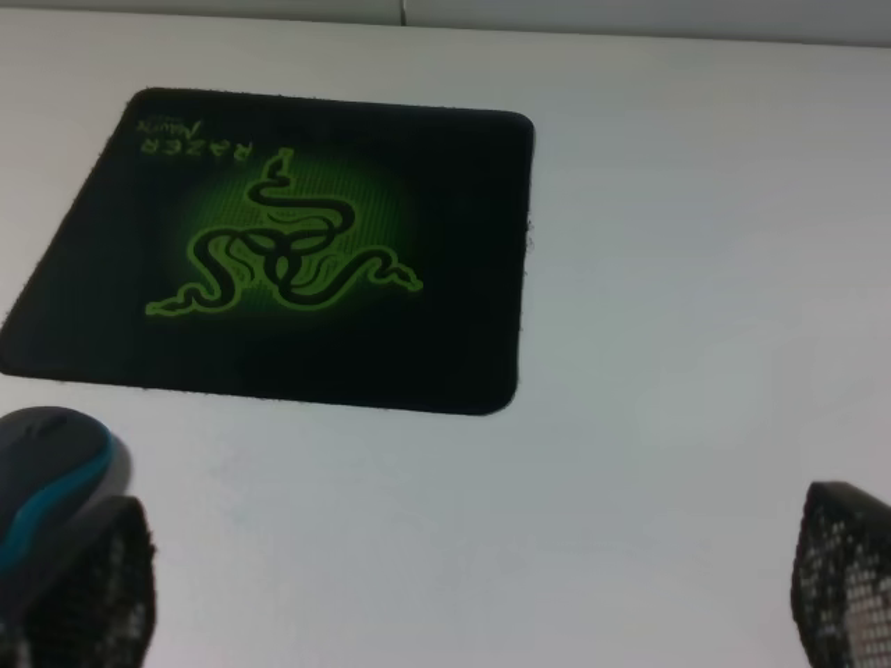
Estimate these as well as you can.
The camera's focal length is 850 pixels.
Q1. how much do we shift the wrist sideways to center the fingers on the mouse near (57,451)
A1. Left 17.0 centimetres

